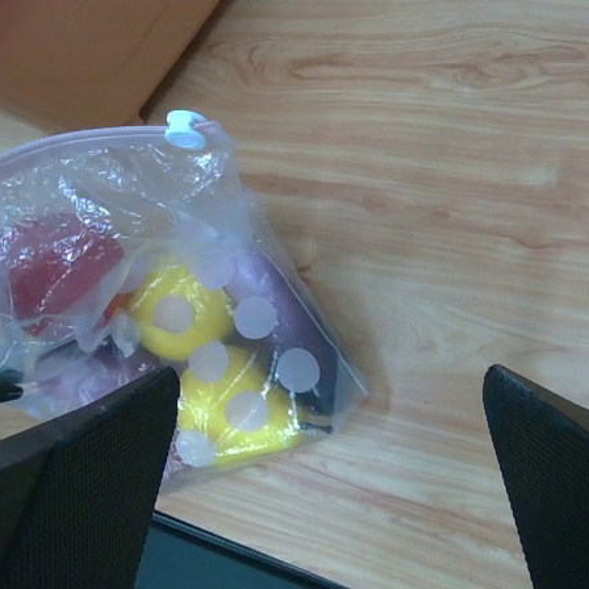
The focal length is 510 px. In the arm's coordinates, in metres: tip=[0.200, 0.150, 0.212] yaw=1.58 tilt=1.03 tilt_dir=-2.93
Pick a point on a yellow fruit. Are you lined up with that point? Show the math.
Yellow fruit: pixel (178, 316)
Spot straight below the gripper: (431, 382)
Error right in the image ≈ -0.142 m
Error up in the image ≈ 0.040 m
Image right, in the arm's axes = (cos(yaw), sin(yaw)) = (cos(1.58), sin(1.58)) = (-0.009, 1.000)
Image up, in the arm's axes = (-sin(yaw), cos(yaw)) = (-1.000, -0.009)
Move = error right × image right + error up × image up = -0.142 × (-0.009, 1.000) + 0.040 × (-1.000, -0.009) = (-0.039, -0.142) m
Goal = tip + move = (0.200, 0.150) + (-0.039, -0.142) = (0.161, 0.008) m
Length of the move = √((-0.039)² + (-0.142)²) = 0.147 m
Lined up (within 0.02 m)? 0.147 ≥ 0.02, so no
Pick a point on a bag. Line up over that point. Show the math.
Bag: pixel (96, 257)
Spot straight below the gripper: (431, 382)
Error right in the image ≈ -0.166 m
Error up in the image ≈ 0.070 m
Image right, in the arm's axes = (cos(yaw), sin(yaw)) = (cos(1.58), sin(1.58)) = (-0.009, 1.000)
Image up, in the arm's axes = (-sin(yaw), cos(yaw)) = (-1.000, -0.009)
Move = error right × image right + error up × image up = -0.166 × (-0.009, 1.000) + 0.070 × (-1.000, -0.009) = (-0.069, -0.167) m
Goal = tip + move = (0.200, 0.150) + (-0.069, -0.167) = (0.131, -0.017) m
Length of the move = √((-0.069)² + (-0.167)²) = 0.181 m
Lined up already (within 0.02 m)? 0.181 ≥ 0.02, so no
